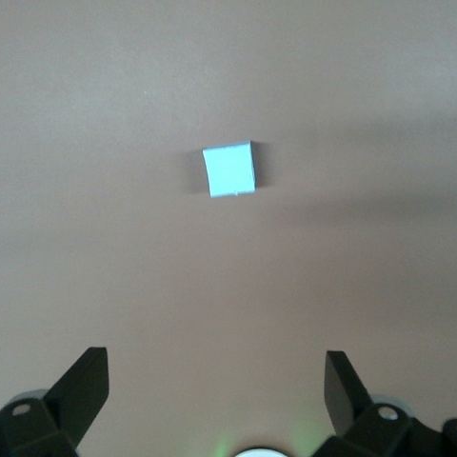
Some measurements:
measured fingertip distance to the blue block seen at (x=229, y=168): 35.1 centimetres
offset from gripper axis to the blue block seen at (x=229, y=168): 0.4 centimetres left, 11.7 centimetres up
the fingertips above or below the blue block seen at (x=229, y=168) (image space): below
